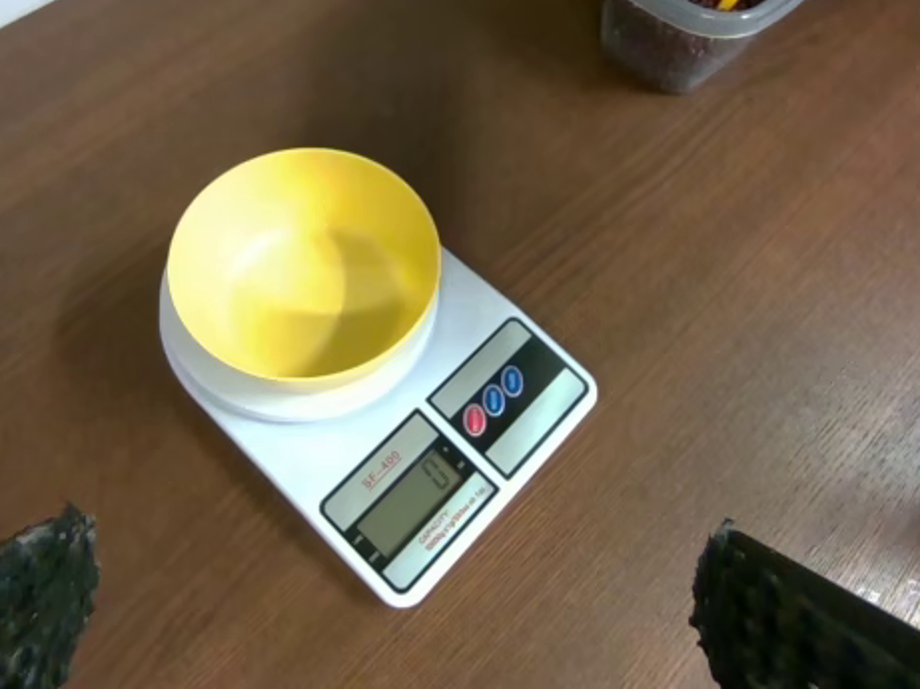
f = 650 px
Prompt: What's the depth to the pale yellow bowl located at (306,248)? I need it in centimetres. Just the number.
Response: 33.5

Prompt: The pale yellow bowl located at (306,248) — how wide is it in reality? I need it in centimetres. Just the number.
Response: 12.1

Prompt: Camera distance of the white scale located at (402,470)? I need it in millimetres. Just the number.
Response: 309

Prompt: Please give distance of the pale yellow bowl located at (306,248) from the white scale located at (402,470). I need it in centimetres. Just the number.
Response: 12.2

